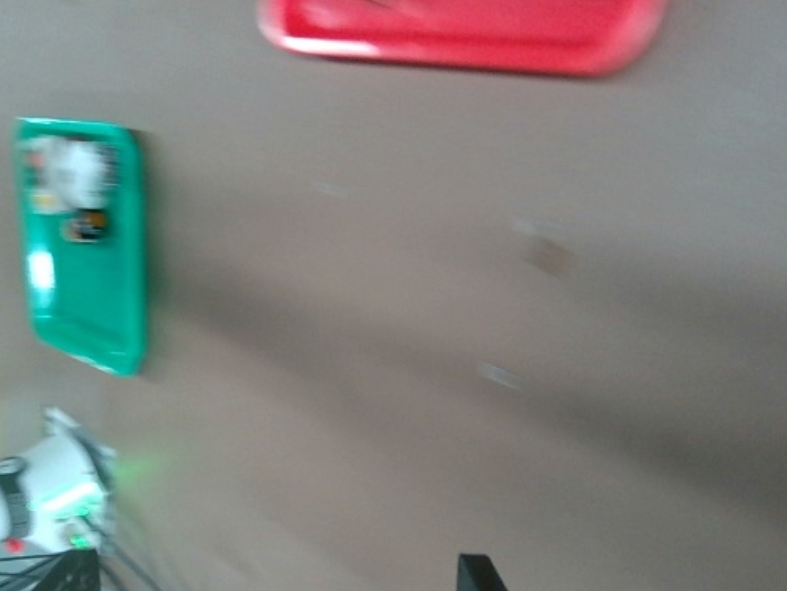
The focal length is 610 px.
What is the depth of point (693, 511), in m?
0.466
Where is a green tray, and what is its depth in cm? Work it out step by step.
Pixel: (85, 286)
Edge pixels: (76, 121), (90, 363)
Apparent size = √((90 - 76)² + (363 - 121)²) = 242 px
Physical size ≈ 33.2 cm
Distance = focal length · physical size / apparent size = 610 · 33.2 / 242 = 83.7 cm
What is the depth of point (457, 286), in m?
0.543
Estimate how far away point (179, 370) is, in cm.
81.8
